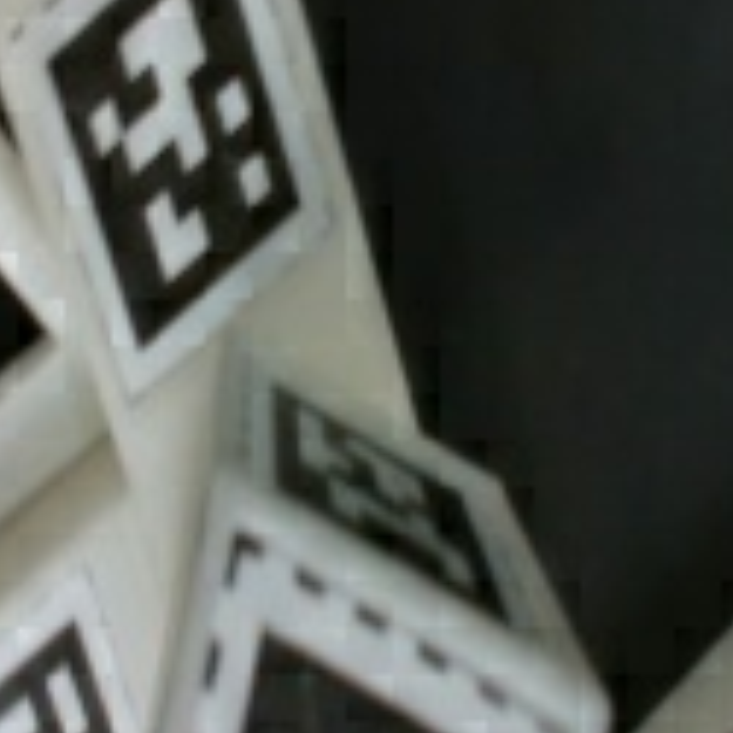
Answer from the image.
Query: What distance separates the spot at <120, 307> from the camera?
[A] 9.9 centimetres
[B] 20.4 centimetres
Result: A
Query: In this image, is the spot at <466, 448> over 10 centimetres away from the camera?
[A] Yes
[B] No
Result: A
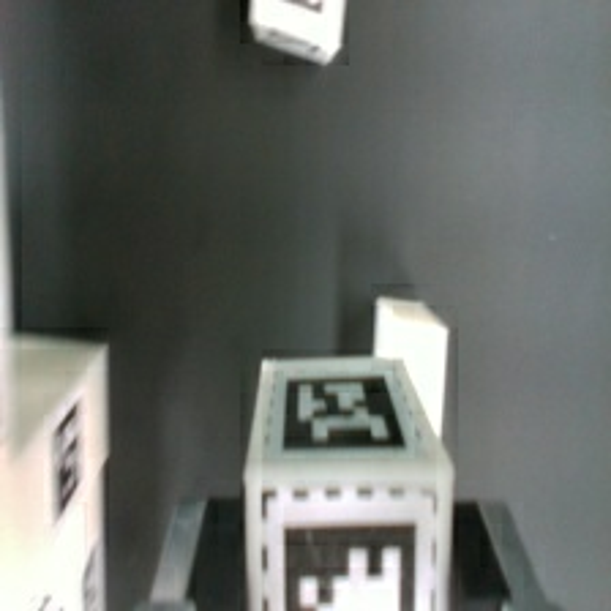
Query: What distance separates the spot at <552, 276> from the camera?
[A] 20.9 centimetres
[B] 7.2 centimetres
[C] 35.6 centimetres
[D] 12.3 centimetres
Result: A
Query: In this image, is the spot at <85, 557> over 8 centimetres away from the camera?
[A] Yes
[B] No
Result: A
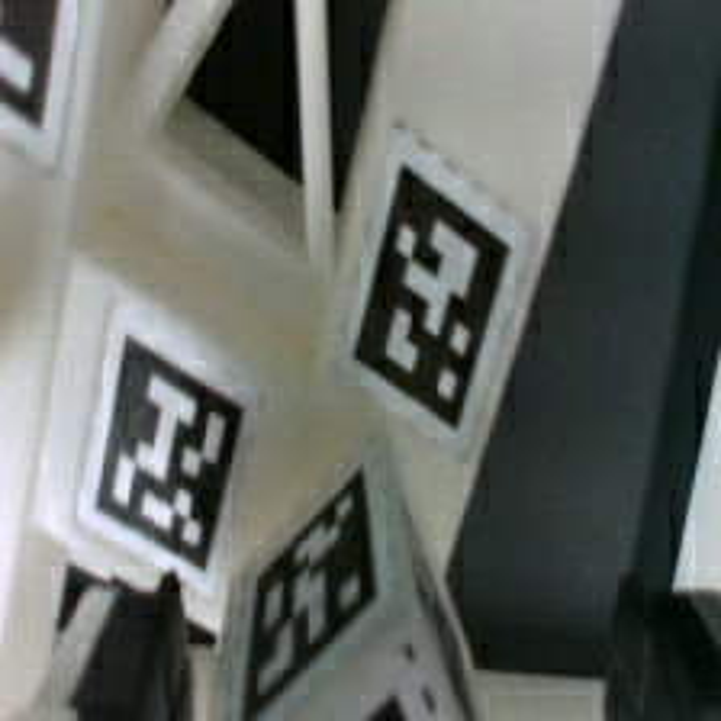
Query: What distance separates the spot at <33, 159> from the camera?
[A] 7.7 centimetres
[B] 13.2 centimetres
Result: A
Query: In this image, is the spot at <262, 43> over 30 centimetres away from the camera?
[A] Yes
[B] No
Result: B
